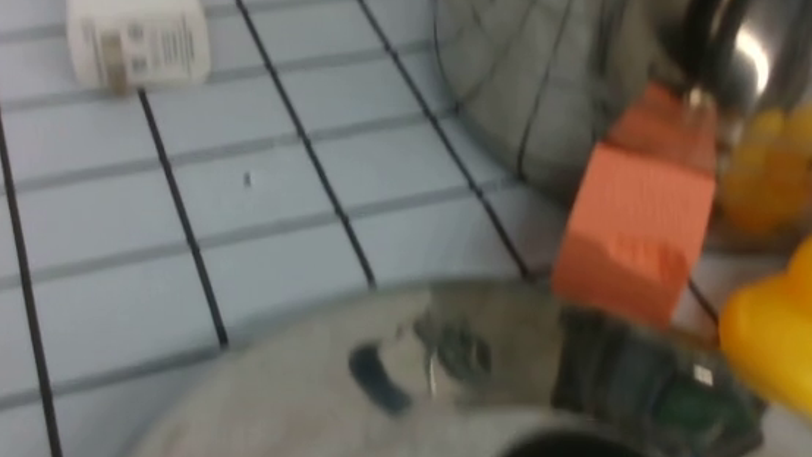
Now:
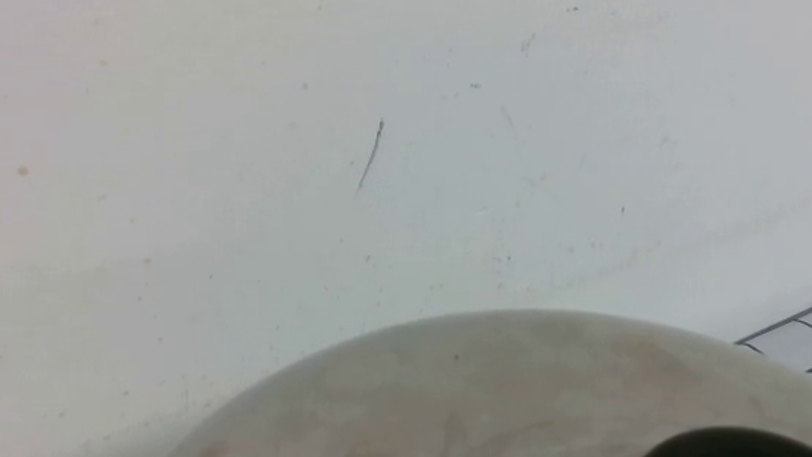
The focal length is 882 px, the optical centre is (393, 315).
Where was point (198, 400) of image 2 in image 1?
out of view
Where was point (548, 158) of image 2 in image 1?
out of view
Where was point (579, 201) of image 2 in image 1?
out of view
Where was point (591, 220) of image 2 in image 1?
out of view
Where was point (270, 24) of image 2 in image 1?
out of view
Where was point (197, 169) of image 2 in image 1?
out of view
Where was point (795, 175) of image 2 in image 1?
out of view
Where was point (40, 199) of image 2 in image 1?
out of view
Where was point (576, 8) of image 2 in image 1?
out of view
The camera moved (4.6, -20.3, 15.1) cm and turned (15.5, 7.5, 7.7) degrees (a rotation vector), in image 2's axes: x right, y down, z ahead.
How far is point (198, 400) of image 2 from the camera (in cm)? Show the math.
Match in image 1: out of view, so can't triangulate
Estimated depth ≈ 31.6 cm
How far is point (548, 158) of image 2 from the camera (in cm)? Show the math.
Match in image 1: out of view, so can't triangulate
Estimated depth ≈ 35.8 cm
